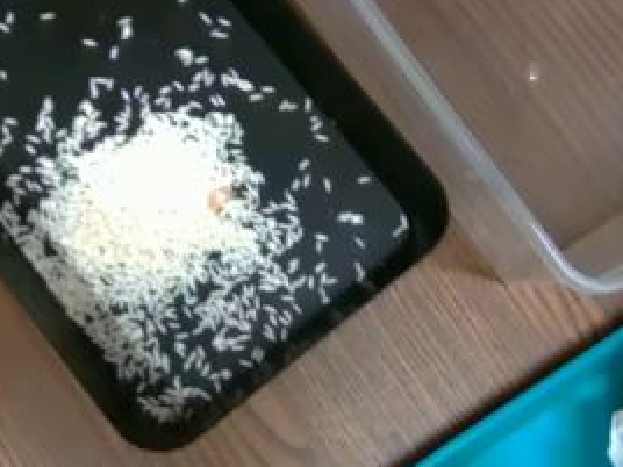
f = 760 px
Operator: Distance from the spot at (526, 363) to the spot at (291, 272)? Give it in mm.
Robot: They're about 128 millimetres apart.
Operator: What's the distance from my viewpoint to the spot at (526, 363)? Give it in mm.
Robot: 393 millimetres, roughly.
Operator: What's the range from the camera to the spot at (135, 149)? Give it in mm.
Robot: Approximately 388 millimetres.
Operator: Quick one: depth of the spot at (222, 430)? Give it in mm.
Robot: Its depth is about 373 millimetres.
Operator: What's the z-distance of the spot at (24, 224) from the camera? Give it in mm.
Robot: Around 378 millimetres.
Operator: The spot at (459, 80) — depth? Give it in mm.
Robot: Looks like 414 millimetres.
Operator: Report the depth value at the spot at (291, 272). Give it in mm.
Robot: Somewhere near 386 millimetres.
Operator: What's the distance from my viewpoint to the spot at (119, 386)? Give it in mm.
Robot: The depth is 369 millimetres.
